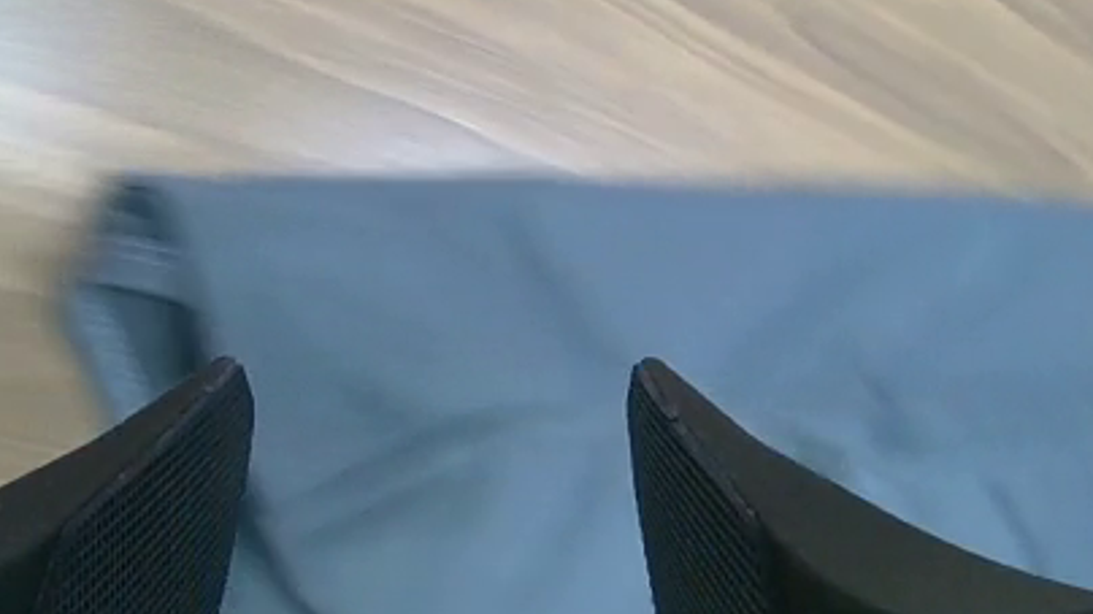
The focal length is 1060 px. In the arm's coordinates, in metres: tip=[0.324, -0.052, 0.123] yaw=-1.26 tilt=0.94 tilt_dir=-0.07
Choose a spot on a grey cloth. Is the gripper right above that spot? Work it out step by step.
Grey cloth: at (1086, 396)
Going straight down, the gripper lands at: (242, 326)
Offset right in the image ~ 0.307 m
Offset up in the image ~ -0.039 m
Image right, in the arm's axes = (cos(yaw), sin(yaw)) = (cos(-1.26), sin(-1.26)) = (0.306, -0.952)
Image up, in the arm's axes = (-sin(yaw), cos(yaw)) = (0.952, 0.306)
Move = offset right * image right + offset up * image up = 0.307 * (0.306, -0.952) + (-0.039) * (0.952, 0.306) = (0.057, -0.304) m
Target = tip + move = (0.324, -0.052) + (0.057, -0.304) = (0.381, -0.356) m
Distance to move = sqrt(0.057**2 + (-0.304)**2) = 0.309 m
Lined up (within 0.02 m)? 0.309 >= 0.02, so no
